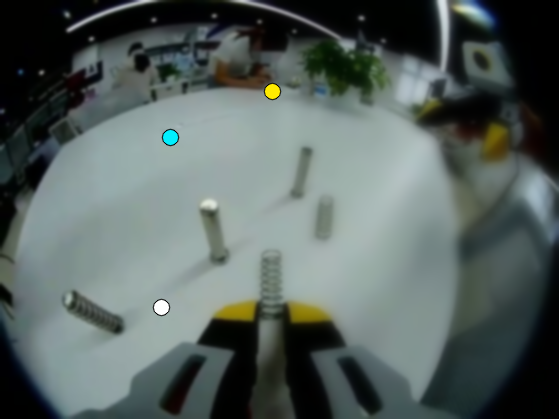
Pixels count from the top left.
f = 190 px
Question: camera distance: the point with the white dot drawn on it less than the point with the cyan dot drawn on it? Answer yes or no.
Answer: Yes

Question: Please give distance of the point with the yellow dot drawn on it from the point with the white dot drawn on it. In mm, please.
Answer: Approximately 1030 mm

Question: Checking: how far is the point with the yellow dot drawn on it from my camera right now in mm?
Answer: Approximately 818 mm

